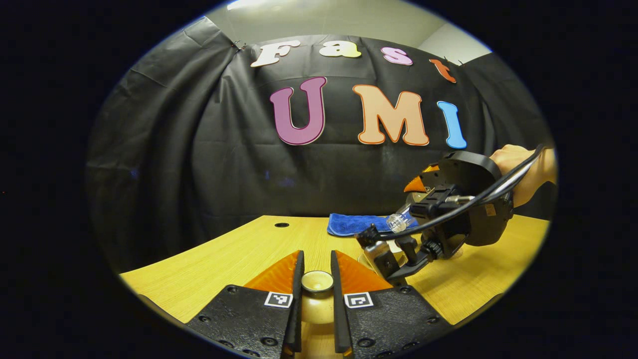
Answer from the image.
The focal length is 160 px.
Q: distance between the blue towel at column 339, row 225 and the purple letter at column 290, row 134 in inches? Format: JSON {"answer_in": 17.3}
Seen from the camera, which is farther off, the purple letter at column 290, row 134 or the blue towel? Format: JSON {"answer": "purple letter"}
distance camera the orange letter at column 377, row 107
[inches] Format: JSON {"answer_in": 22.5}
